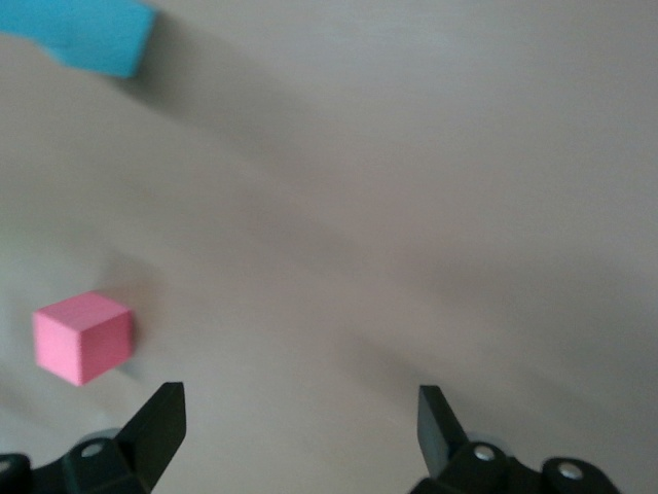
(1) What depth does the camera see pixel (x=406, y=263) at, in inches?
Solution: Roughly 11.2 in.
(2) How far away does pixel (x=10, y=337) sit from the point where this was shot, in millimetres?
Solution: Roughly 508 mm.
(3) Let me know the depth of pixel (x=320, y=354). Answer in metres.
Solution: Roughly 0.329 m.
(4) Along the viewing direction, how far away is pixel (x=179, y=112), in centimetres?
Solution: Roughly 32.9 cm.
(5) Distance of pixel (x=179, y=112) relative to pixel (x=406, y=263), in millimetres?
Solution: Roughly 223 mm.
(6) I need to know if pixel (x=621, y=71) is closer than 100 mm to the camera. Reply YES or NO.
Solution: NO.
